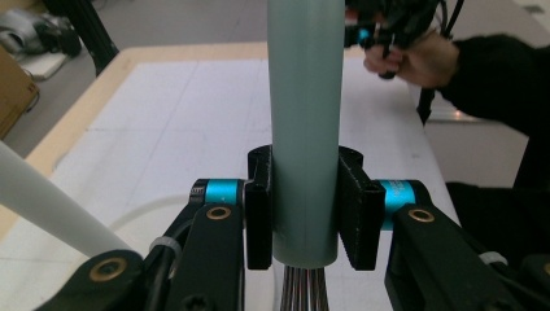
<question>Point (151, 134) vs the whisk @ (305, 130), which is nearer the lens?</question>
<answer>Going with the whisk @ (305, 130).</answer>
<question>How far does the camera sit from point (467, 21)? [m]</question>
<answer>I'd say 2.009 m.</answer>
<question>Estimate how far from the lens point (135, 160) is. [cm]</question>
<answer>Roughly 38.1 cm.</answer>
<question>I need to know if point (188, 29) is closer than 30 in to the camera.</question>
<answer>No</answer>
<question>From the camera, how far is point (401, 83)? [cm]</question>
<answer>Close to 45.2 cm.</answer>
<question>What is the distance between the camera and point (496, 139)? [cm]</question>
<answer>About 125.9 cm.</answer>
